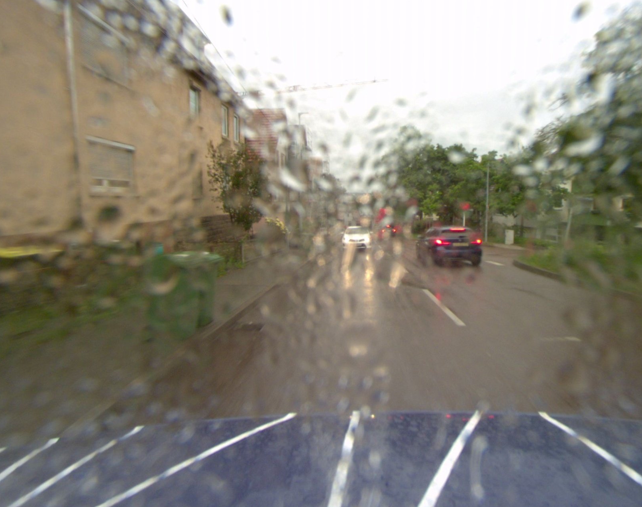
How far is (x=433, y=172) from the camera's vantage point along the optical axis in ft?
142

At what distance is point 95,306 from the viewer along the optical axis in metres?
7.27

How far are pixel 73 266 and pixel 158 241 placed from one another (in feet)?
11.1

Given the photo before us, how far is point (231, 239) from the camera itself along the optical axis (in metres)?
17.7

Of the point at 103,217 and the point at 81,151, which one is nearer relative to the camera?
the point at 81,151

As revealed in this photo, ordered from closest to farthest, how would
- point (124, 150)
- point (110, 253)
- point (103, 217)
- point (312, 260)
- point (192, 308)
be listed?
point (192, 308) → point (110, 253) → point (103, 217) → point (124, 150) → point (312, 260)

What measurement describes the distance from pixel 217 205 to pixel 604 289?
46.1ft

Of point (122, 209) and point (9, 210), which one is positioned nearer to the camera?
point (9, 210)

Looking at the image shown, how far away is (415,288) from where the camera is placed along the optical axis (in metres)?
8.81

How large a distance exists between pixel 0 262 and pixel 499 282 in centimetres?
1012

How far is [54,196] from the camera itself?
7.83m

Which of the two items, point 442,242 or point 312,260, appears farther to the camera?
point 312,260

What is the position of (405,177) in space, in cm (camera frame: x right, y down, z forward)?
(1065, -934, 4324)

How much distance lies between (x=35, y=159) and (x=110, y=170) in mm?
2282

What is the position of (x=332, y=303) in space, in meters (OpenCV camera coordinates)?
(0.31, 1.05, 7.78)

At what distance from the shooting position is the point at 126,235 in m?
10.1

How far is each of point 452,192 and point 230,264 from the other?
115ft

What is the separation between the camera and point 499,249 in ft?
77.4

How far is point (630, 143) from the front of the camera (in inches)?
308

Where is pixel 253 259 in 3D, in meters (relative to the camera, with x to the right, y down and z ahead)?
(-2.38, 0.18, 13.80)

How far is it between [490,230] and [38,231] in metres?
34.0

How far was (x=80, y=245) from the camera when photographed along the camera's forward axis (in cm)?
840

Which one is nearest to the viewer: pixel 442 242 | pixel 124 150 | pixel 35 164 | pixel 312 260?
pixel 35 164
